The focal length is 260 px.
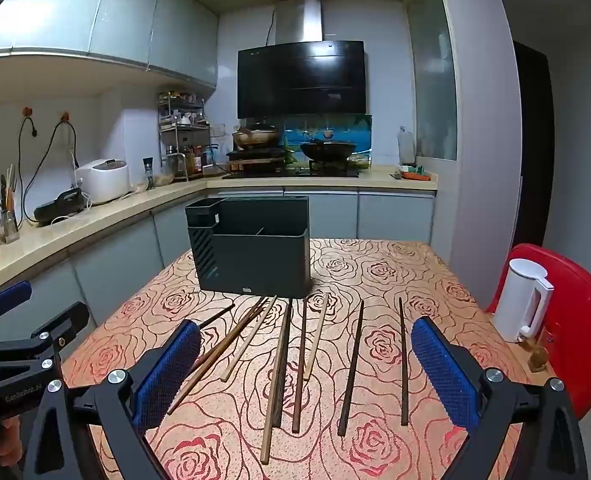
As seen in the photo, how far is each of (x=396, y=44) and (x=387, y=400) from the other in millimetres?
1979

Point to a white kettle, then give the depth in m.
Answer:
(524, 298), 0.495 m

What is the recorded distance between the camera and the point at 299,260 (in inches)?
16.46

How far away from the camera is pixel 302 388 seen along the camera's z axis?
258mm

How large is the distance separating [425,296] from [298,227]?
0.259 m

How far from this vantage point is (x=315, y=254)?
0.618 metres

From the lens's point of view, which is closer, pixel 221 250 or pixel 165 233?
pixel 221 250

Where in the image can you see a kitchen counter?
[54,234]

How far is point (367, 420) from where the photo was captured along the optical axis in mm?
209

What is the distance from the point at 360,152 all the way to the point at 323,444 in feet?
5.631

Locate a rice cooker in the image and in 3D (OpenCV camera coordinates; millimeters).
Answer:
(103, 181), at (-895, -279, 952)

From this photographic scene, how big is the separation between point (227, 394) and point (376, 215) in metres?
1.123

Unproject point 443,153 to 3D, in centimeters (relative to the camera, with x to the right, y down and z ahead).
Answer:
(68.4, -41.1, 103.0)

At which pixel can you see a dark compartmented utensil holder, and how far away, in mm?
(253, 259), 432 mm

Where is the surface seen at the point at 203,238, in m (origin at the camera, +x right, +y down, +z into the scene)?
(-0.162, -0.004, 0.438)

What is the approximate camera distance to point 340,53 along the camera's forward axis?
1.341 meters

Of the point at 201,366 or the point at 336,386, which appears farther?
the point at 201,366

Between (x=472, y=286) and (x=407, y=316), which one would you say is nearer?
(x=407, y=316)

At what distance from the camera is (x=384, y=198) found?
3.909 feet

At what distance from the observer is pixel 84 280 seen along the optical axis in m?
0.614

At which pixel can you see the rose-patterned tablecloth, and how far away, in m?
(371,450), 0.175 m

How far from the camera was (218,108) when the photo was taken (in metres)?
1.729

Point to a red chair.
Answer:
(579, 323)
